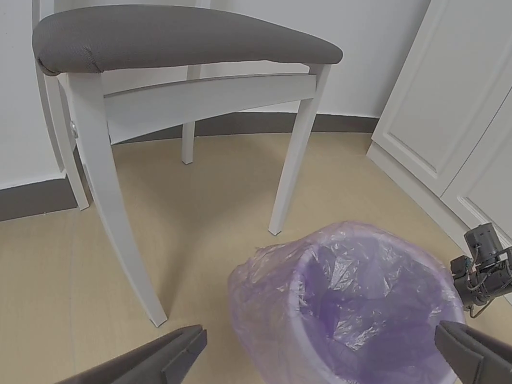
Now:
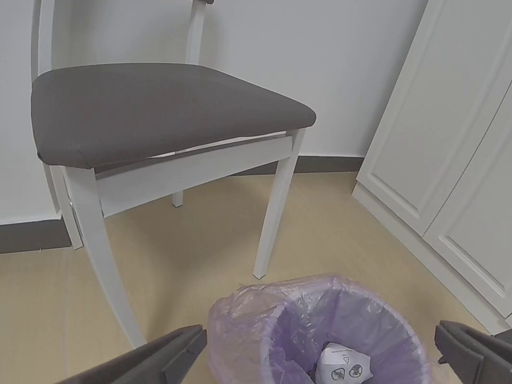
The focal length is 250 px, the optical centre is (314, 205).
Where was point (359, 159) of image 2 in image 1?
[374, 120]
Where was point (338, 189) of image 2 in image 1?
[352, 149]
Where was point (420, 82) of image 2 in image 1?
[441, 37]
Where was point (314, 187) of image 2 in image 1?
[328, 147]
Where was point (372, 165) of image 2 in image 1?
[388, 124]
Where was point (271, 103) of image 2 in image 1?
[294, 36]
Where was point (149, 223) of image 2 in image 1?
[159, 180]
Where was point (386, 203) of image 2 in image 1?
[403, 163]
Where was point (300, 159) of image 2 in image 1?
[317, 114]
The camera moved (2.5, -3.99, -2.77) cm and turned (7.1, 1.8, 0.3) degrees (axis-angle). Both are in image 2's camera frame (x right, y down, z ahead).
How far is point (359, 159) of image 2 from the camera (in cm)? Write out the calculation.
In image 1: (374, 120)
Lens distortion: small
With the camera's turn undone = (374, 120) rotated by (-7.1, -1.8, -0.3) degrees = (364, 154)
Shift in x = 364 - 359 = 5 px, too small to triangulate
Depth ≈ 135.9 cm
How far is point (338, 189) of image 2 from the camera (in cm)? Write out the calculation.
In image 1: (352, 149)
Lens distortion: small
With the camera's turn undone = (352, 149) rotated by (-7.1, -1.8, -0.3) degrees = (343, 181)
Shift in y = 181 - 189 = -8 px, too small to triangulate
Depth ≈ 116.9 cm
